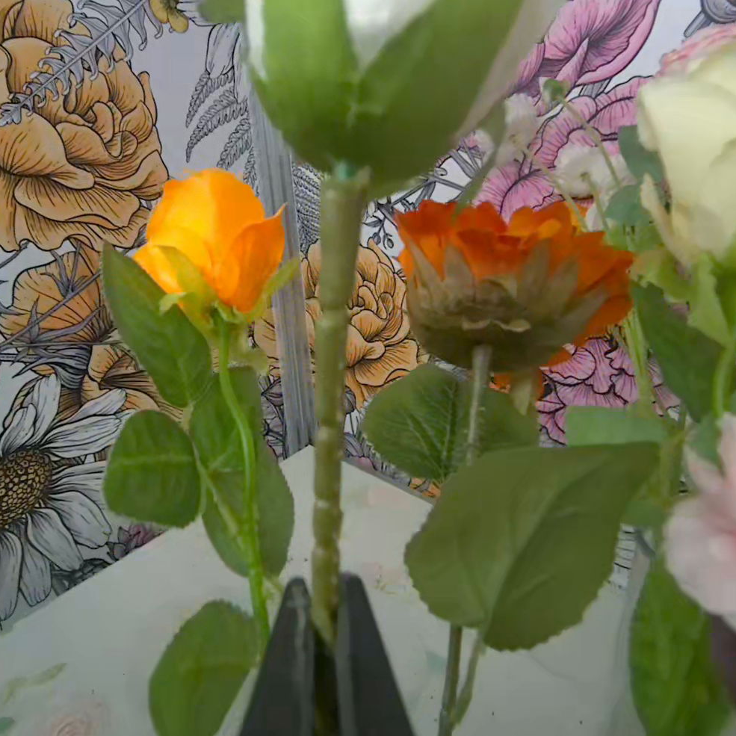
Input: Which side of the fingers is the orange flower at (211, 228) on, and how far over? (Unit: cm) Format: JSON Count left as positive.
Output: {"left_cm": 4.4}
Input: on the wrist cam picture how far up or down is the orange flower at (211, 228) from where the fingers aim
(Unit: cm) Format: JSON Use signs: + is up.
Output: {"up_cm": 3.0}
Input: If the end effector wanted to touch the stem at (335, 287), how should it shift along each of its own axes? (Unit: cm) Format: JSON Positive means left and up and forward.
Output: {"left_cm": -0.1, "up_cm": 5.9, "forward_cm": 0.3}
Input: How far must I push the gripper forward so the fingertips line up with the orange flower at (211, 228)? (Unit: cm) Format: JSON
Output: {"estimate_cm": 11.7}
